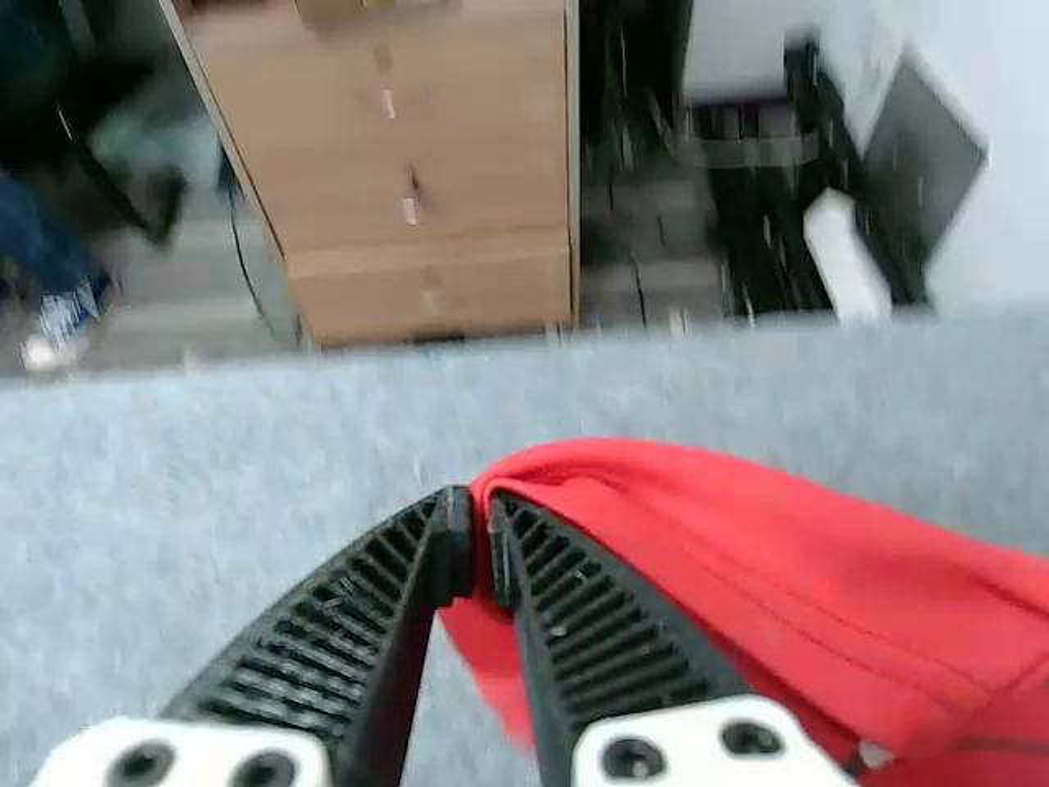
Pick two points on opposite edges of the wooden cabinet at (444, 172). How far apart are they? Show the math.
Real span ≈ 51.3 cm
Endpoints: (238, 172), (577, 172)
Apparent span = 577 - 238 = 339 px
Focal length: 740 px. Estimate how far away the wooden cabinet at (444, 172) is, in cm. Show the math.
Depth = focal length * real span / apparent span = 740 * 51.3 / 339 = 112.0 cm
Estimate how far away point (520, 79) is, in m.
1.02
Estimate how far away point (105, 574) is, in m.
0.45
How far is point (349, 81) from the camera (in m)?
1.02
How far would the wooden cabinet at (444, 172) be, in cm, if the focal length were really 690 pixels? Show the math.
Depth = focal length * real span / apparent span = 690 * 51.3 / 339 = 104.4 cm
